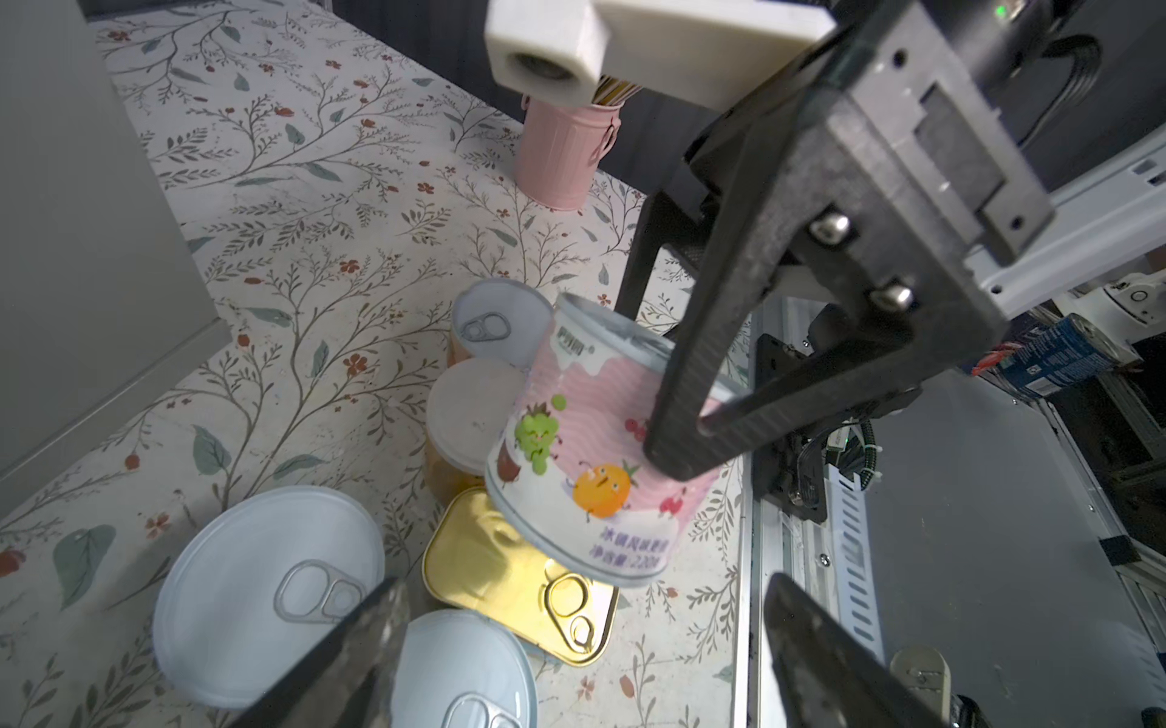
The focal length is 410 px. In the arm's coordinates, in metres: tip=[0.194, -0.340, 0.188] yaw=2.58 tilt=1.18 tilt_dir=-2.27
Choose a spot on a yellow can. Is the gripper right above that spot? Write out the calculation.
Yellow can: pixel (483, 569)
Going straight down, the gripper lands at: (496, 660)
Gap right in the picture ≈ -0.010 m
Gap up in the picture ≈ 0.036 m
Picture right, in the arm's axes = (cos(yaw), sin(yaw)) = (cos(2.58), sin(2.58)) = (-0.846, 0.533)
Picture up, in the arm's axes = (-sin(yaw), cos(yaw)) = (-0.533, -0.846)
Move = gap right × picture right + gap up × picture up = -0.010 × (-0.846, 0.533) + 0.036 × (-0.533, -0.846) = (-0.011, -0.036) m
New position = tip + move = (0.194, -0.340) + (-0.011, -0.036) = (0.183, -0.376) m
Length of the move = √((-0.011)² + (-0.036)²) = 0.038 m
Lined up (within 0.02 m)? 0.038 ≥ 0.02, so no
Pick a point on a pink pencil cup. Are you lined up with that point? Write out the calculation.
Pink pencil cup: pixel (568, 138)
Going straight down, the gripper lands at: (496, 660)
Gap right in the picture ≈ 0.016 m
Gap up in the picture ≈ 0.407 m
Picture right, in the arm's axes = (cos(yaw), sin(yaw)) = (cos(2.58), sin(2.58)) = (-0.846, 0.533)
Picture up, in the arm's axes = (-sin(yaw), cos(yaw)) = (-0.533, -0.846)
Move = gap right × picture right + gap up × picture up = 0.016 × (-0.846, 0.533) + 0.407 × (-0.533, -0.846) = (-0.230, -0.336) m
New position = tip + move = (0.194, -0.340) + (-0.230, -0.336) = (-0.036, -0.676) m
Length of the move = √((-0.230)² + (-0.336)²) = 0.407 m
Lined up (within 0.02 m)? 0.407 ≥ 0.02, so no
